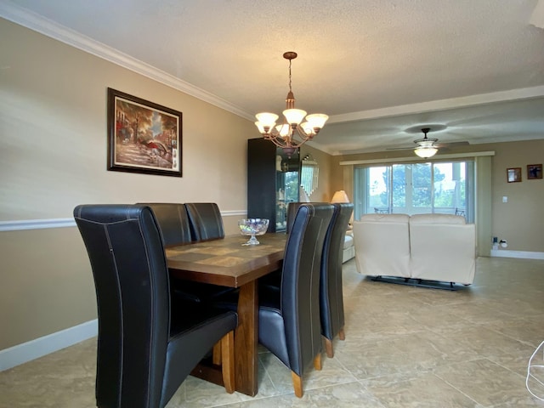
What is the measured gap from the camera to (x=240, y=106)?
13.1ft

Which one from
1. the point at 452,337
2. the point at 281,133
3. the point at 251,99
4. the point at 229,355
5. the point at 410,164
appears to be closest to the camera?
the point at 229,355

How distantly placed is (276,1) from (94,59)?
156 cm

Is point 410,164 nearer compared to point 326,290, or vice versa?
point 326,290

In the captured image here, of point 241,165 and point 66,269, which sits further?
point 241,165

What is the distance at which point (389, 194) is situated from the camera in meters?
7.42

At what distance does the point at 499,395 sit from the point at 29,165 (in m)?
3.17

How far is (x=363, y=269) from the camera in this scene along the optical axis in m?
4.04

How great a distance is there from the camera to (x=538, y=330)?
2480 millimetres

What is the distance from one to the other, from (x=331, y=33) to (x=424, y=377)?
2395 millimetres

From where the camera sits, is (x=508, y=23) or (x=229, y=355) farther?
(x=508, y=23)

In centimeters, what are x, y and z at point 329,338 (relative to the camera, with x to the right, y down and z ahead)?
(38, 90, 204)

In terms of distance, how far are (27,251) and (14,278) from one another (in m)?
0.18

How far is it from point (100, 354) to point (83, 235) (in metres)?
0.54

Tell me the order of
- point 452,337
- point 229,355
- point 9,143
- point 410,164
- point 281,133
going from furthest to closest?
point 410,164 > point 281,133 > point 452,337 > point 9,143 > point 229,355

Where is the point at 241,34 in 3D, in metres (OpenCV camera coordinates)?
(-0.23, -1.27, 2.30)

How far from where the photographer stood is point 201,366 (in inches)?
71.5

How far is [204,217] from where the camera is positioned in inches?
105

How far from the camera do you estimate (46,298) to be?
2.17m

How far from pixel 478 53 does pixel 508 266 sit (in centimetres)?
390

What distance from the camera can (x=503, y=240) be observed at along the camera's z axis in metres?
5.93

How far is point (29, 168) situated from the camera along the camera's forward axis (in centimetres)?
207

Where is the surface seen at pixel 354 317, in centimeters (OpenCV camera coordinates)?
(75, 103, 279)
